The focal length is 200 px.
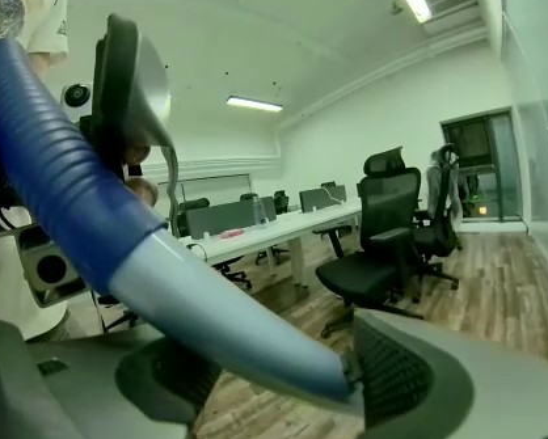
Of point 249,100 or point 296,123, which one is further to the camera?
point 296,123

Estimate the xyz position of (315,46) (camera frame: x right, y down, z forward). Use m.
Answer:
(0.677, -2.998, 2.708)

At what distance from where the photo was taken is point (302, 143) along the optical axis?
4760 mm

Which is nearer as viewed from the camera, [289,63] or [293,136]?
[289,63]

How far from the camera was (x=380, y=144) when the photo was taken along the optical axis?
3.313 meters

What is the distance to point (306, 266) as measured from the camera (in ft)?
9.154

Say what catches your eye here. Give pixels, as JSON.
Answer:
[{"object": "pale blue pole", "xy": [203, 305]}]

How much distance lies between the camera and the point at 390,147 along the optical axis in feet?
10.501

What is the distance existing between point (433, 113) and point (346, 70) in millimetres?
1900

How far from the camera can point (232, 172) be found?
4.896m

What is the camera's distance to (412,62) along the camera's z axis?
2289mm

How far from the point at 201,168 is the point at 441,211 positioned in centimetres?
438.2

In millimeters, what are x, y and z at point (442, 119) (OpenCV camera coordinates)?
(2730, -1636, 2379)

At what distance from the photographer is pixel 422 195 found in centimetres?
266.1

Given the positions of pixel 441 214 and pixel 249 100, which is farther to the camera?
pixel 249 100

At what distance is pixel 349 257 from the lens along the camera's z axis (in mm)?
1407

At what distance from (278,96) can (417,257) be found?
461.6cm

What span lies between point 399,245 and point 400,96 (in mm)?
3368
